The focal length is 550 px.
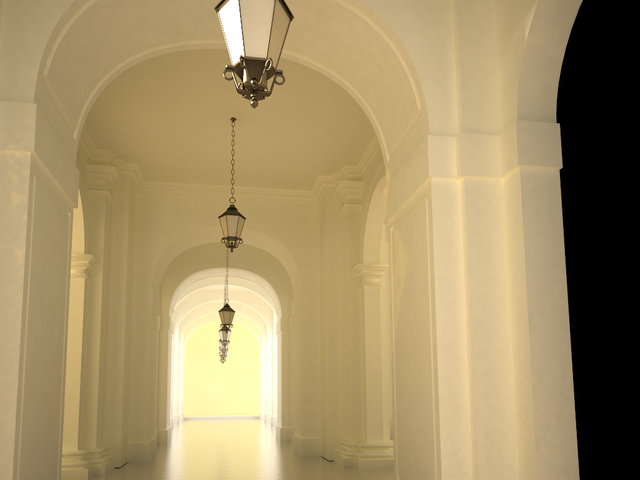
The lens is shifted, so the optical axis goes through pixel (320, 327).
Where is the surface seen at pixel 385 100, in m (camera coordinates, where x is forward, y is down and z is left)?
(6.24, -2.59, -0.75)

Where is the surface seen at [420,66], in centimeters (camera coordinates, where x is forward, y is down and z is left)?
(544, -259, -100)

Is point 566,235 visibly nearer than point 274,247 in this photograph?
Yes

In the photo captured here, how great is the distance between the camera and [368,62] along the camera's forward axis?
20.0ft

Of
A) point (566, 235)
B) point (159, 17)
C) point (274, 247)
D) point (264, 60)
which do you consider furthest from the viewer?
point (274, 247)

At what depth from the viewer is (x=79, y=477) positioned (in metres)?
10.0

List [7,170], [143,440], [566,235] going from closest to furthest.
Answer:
[7,170], [566,235], [143,440]

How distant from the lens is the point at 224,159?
39.2 ft

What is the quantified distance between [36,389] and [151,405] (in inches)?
339

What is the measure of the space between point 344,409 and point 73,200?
308 inches

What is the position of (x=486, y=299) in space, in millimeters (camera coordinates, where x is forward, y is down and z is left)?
(5155, -266, -1569)

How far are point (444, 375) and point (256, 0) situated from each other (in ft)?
11.1

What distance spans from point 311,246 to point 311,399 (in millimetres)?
3843

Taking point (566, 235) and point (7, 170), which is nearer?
point (7, 170)

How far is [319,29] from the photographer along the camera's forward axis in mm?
6047

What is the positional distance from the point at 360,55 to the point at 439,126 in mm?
1450

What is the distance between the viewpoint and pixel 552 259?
499 centimetres

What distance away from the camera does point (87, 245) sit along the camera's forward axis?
11015mm

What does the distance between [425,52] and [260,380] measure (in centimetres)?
2985

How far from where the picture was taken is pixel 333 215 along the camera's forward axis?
12996 millimetres

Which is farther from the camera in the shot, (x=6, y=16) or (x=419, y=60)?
(x=419, y=60)

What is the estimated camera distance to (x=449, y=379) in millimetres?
5098

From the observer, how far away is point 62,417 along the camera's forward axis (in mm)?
5718
